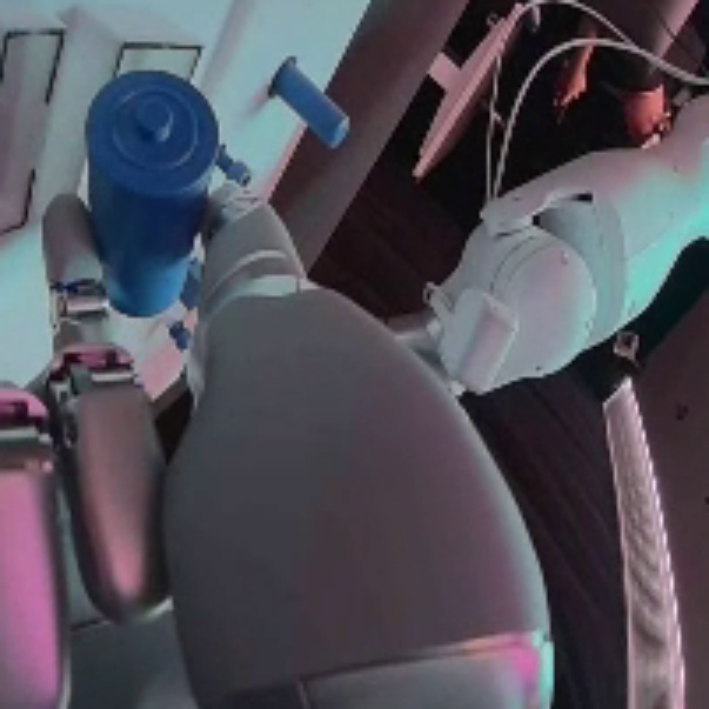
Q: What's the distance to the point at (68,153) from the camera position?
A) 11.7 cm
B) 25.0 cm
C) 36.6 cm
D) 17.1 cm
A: A)
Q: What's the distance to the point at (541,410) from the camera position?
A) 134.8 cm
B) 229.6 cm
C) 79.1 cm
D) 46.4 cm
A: B)
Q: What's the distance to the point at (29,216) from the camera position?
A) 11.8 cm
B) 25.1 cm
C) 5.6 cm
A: A)
